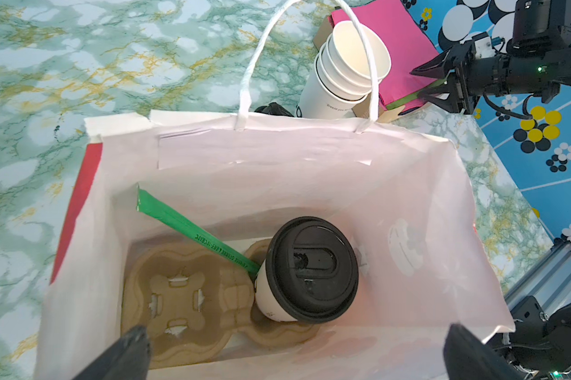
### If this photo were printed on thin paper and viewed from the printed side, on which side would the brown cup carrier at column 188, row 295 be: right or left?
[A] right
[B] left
B

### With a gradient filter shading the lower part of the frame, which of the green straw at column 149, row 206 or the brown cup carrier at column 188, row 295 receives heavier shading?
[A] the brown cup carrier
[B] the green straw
A

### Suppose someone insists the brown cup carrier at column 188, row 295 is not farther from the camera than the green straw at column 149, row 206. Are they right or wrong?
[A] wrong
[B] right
A

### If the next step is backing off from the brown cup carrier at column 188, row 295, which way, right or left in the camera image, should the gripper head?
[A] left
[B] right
B

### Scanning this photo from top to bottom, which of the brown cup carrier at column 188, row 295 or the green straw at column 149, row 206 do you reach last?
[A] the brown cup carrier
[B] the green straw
A

